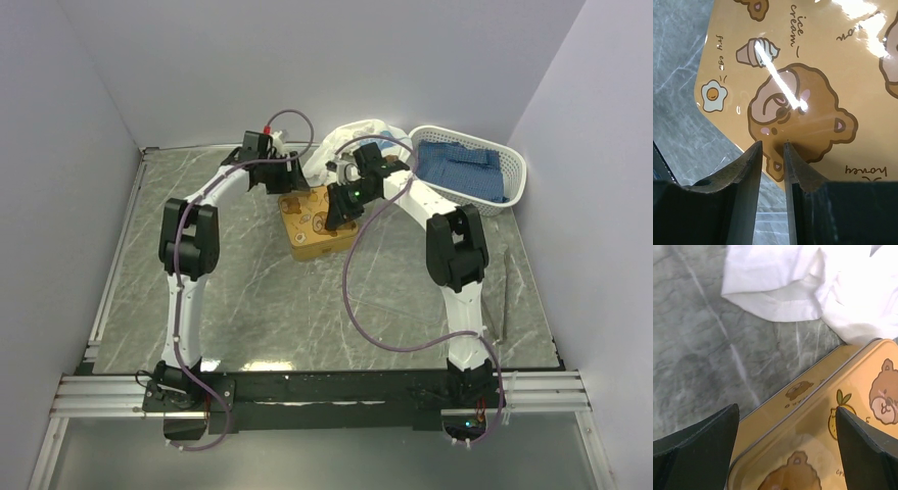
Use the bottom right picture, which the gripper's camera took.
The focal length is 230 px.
**In which direction and by how much should the end effector translate sideways to align with the lid located at (x=808, y=441)?**
right by 15 mm

